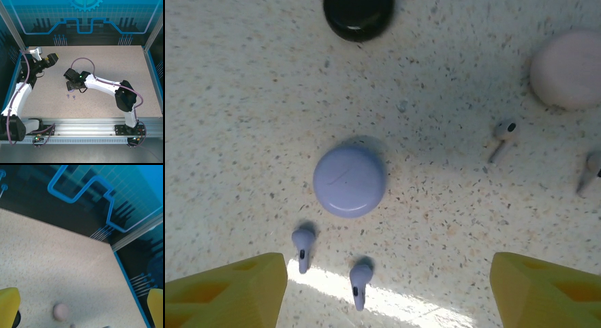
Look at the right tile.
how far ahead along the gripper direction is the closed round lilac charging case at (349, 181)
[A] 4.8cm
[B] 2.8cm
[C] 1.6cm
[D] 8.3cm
[D]
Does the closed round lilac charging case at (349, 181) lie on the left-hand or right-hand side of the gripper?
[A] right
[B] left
[B]
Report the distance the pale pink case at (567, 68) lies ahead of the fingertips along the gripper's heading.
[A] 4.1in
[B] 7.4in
[A]
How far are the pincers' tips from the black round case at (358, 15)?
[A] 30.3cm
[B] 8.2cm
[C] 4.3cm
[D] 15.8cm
[D]
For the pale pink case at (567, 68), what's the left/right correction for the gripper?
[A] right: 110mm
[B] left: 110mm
[A]
